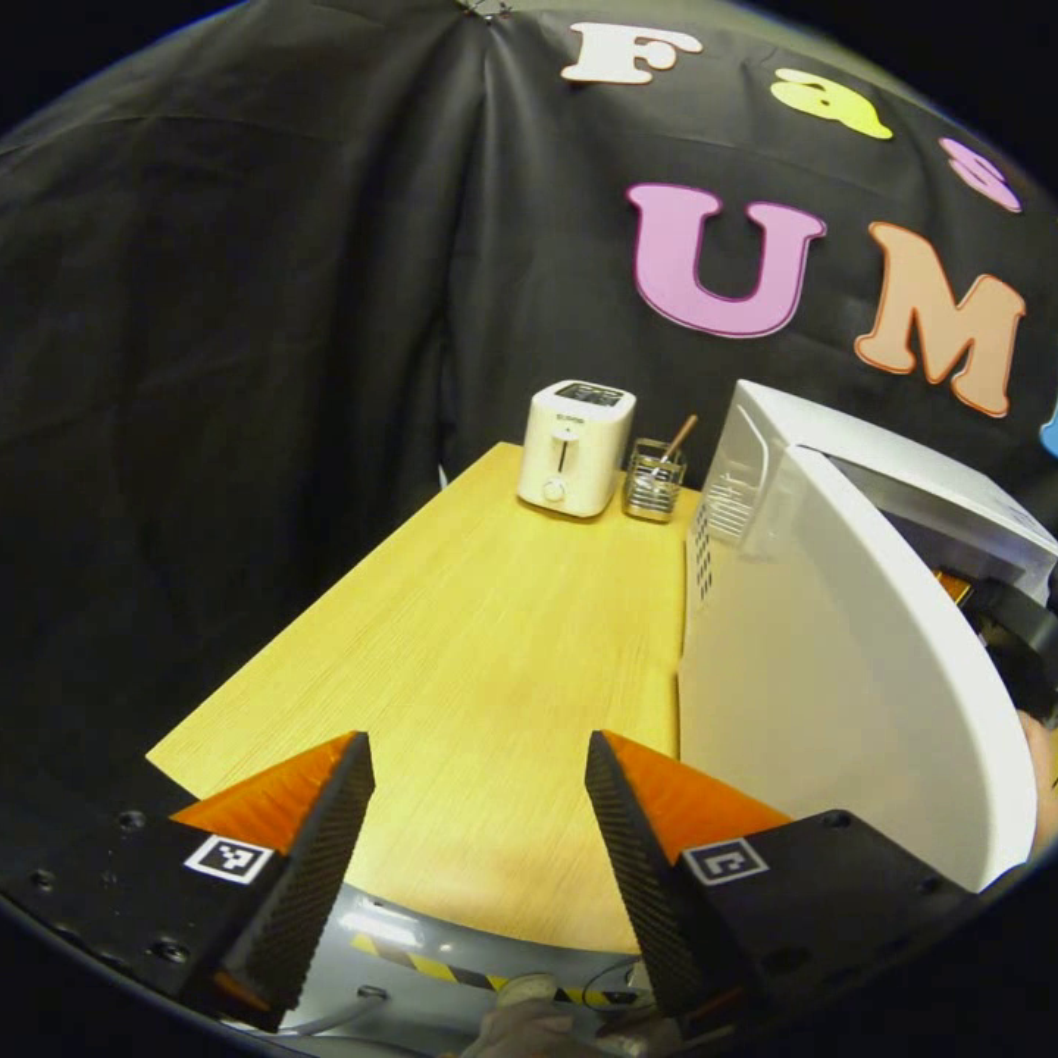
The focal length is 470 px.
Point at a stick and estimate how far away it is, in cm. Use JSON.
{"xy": [679, 438], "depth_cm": 68.9}
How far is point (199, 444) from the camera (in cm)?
44.0
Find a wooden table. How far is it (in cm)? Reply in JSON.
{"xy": [500, 661], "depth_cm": 38.5}
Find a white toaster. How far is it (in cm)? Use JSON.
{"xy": [575, 447], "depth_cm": 56.7}
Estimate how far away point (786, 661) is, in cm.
20.3
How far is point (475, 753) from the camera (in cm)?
30.1
